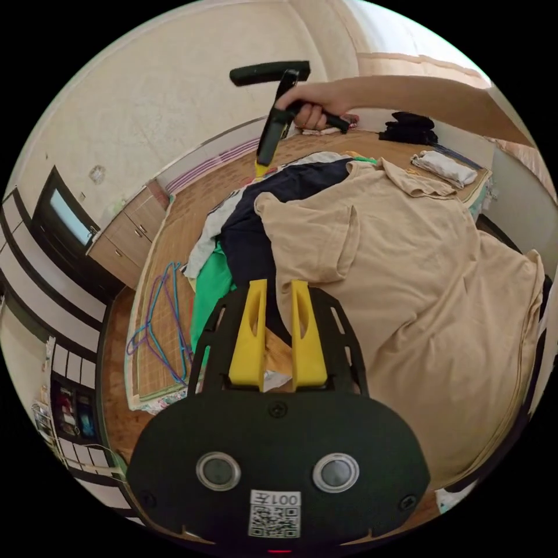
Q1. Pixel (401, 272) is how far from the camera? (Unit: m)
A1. I'd estimate 0.200 m.

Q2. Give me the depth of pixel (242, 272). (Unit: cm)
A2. Its depth is about 28.8 cm.

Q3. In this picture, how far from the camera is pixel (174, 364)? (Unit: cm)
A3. Its depth is about 33.5 cm.

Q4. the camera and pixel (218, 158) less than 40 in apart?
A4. no

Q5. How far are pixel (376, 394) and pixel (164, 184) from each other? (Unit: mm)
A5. Straight line: 2419 mm.

